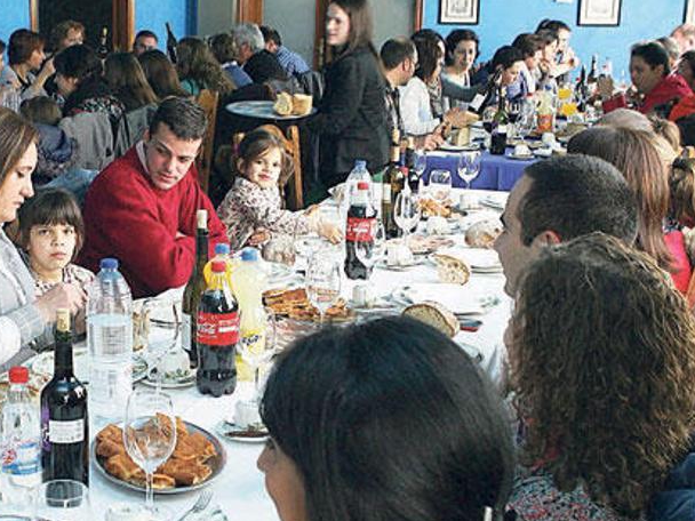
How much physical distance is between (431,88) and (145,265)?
438 centimetres

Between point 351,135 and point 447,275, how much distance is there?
2.39m

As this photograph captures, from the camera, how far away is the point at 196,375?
7.04 ft

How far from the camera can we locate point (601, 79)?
24.9 ft

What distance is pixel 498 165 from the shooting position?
16.9 ft

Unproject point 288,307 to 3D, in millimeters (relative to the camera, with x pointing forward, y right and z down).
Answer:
(2617, -148, 119)

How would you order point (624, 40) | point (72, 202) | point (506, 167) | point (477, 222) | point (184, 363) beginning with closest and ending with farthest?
point (184, 363) → point (72, 202) → point (477, 222) → point (506, 167) → point (624, 40)

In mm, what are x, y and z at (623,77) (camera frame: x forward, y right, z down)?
(9347, 2443, -1626)

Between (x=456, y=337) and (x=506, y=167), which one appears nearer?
(x=456, y=337)

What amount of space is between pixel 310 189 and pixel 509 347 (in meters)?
4.29

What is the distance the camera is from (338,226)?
3.46 metres

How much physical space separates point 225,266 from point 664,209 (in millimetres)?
1243

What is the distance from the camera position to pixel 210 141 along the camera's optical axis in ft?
20.8

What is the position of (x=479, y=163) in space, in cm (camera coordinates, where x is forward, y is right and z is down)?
(516, 65, -48)

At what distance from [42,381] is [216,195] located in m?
4.03

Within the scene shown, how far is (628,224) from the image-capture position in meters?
2.31

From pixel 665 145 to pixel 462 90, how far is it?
4538 millimetres

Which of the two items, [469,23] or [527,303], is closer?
[527,303]

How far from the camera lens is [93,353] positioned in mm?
2095

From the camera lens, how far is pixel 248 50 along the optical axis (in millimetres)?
8196

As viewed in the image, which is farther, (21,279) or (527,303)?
(21,279)

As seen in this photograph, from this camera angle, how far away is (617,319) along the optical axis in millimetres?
1420

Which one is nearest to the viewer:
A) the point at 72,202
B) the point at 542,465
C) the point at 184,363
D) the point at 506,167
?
the point at 542,465
